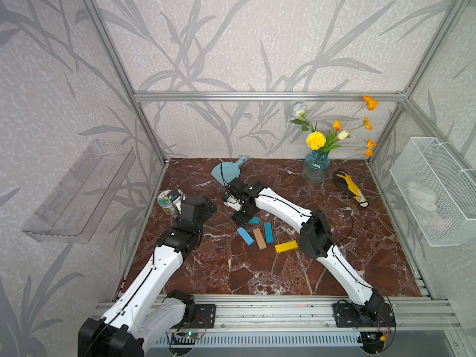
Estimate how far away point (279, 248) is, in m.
0.907
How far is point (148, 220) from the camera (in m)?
1.006
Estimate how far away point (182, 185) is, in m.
1.128
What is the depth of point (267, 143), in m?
1.196
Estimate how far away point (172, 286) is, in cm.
82.0
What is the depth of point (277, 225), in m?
0.979
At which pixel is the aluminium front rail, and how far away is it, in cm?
(274, 313), 76.7 cm
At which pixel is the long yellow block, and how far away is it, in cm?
(280, 247), 91.1 cm
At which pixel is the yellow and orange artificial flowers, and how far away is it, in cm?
(321, 136), 89.2 cm
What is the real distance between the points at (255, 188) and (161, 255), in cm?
33.7
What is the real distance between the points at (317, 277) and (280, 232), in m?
0.224
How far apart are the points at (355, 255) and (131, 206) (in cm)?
99.4
